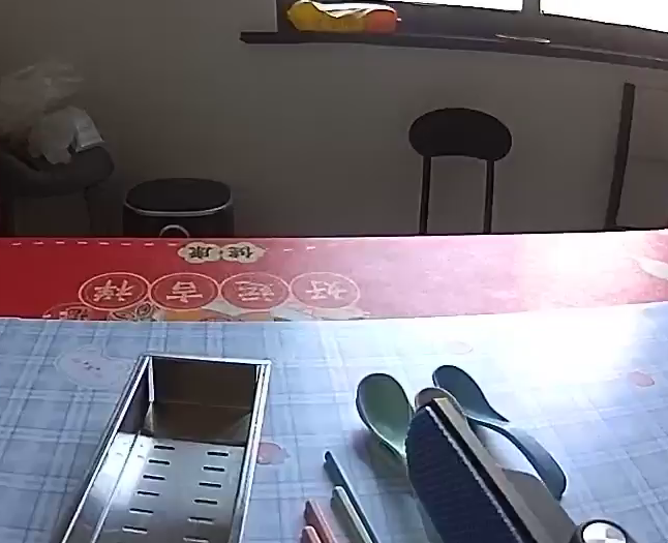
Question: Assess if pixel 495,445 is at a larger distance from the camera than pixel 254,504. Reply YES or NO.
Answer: YES.

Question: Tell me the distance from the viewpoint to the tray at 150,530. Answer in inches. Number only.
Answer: 13.7

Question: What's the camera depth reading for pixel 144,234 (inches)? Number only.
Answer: 48.8

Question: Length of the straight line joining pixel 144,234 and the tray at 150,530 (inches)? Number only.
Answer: 37.9

